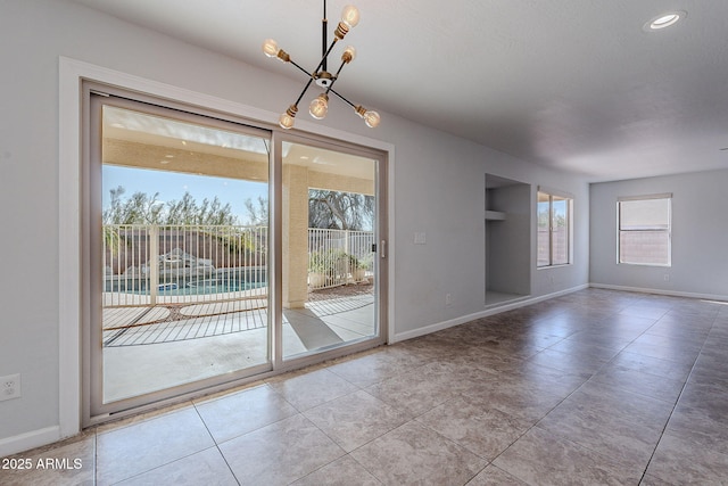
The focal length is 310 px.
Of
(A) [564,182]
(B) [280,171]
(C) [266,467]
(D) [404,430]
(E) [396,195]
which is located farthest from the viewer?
(A) [564,182]

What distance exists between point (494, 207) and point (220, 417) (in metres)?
5.82

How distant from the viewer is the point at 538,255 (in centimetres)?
591

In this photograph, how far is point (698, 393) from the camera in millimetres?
2369

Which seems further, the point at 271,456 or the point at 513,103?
the point at 513,103

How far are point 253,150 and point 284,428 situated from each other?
7.23ft

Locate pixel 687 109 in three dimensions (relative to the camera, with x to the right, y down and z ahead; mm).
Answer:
(3372, -1387, 3264)

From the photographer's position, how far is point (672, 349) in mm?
3275

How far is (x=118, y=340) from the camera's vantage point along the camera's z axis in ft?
8.86

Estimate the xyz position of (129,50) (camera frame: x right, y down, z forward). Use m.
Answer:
(-1.53, -1.25, 2.04)

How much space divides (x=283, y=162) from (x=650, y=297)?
745 cm

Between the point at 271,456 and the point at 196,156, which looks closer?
the point at 271,456

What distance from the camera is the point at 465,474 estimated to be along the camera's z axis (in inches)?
61.4

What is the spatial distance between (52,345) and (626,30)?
404 cm

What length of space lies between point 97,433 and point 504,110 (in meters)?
4.31

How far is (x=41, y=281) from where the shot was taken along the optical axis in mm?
1790

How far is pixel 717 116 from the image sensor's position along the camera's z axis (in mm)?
3426

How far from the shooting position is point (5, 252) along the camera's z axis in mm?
1699

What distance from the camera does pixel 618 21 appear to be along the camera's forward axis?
6.41ft

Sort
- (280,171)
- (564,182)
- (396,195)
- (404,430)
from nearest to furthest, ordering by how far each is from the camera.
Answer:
(404,430) → (280,171) → (396,195) → (564,182)

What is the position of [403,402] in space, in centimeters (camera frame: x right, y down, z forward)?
(28, 114, 225)

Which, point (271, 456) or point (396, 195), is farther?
point (396, 195)

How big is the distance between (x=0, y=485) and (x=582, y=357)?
4174 millimetres
